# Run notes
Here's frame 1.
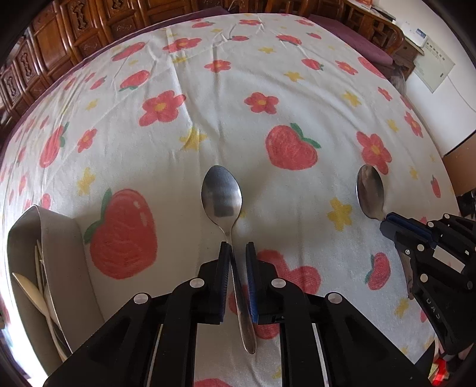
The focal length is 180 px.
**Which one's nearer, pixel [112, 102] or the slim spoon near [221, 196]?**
the slim spoon near [221, 196]

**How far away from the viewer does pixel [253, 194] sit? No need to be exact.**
141 millimetres

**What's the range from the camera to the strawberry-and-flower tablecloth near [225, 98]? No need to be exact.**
171 millimetres

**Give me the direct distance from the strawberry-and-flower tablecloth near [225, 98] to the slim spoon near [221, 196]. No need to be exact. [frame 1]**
111 millimetres

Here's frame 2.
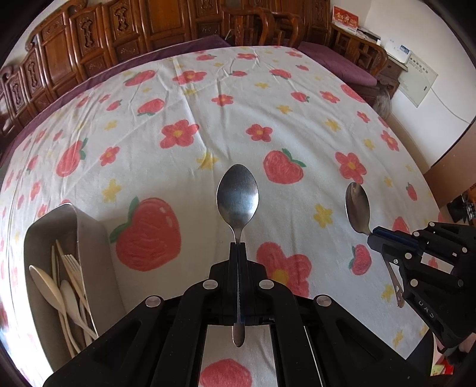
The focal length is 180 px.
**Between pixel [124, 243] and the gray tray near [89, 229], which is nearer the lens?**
the gray tray near [89, 229]

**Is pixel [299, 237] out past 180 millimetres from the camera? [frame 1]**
no

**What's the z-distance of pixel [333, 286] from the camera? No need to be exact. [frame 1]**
120 millimetres

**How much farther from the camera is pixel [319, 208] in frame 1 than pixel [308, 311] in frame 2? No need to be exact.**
72 millimetres

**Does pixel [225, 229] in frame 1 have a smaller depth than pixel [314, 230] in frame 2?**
yes

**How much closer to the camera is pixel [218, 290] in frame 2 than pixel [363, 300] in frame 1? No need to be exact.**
37 millimetres

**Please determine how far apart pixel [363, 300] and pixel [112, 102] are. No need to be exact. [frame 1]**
364 millimetres

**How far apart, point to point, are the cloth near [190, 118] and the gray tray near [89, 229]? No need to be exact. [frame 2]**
197 millimetres

